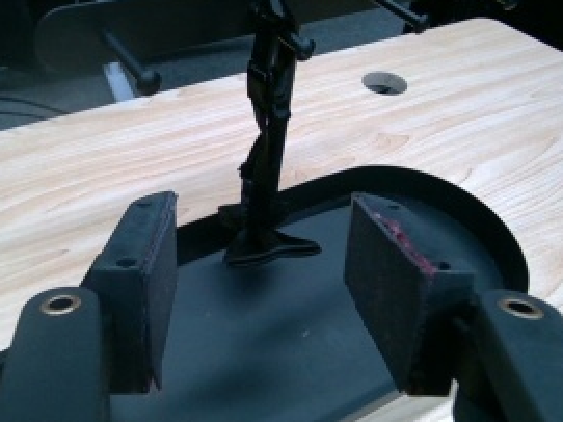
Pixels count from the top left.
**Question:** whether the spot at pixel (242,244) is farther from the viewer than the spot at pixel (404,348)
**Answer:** Yep.

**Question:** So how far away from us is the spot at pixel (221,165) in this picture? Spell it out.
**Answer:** Forty centimetres.

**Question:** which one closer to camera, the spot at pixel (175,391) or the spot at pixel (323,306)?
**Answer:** The spot at pixel (175,391).

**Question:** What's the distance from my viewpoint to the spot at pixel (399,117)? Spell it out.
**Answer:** Forty-eight centimetres.

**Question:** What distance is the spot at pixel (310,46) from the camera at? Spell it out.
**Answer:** Seventeen centimetres.

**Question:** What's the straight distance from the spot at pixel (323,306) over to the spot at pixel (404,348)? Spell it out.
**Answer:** Twenty-three centimetres.

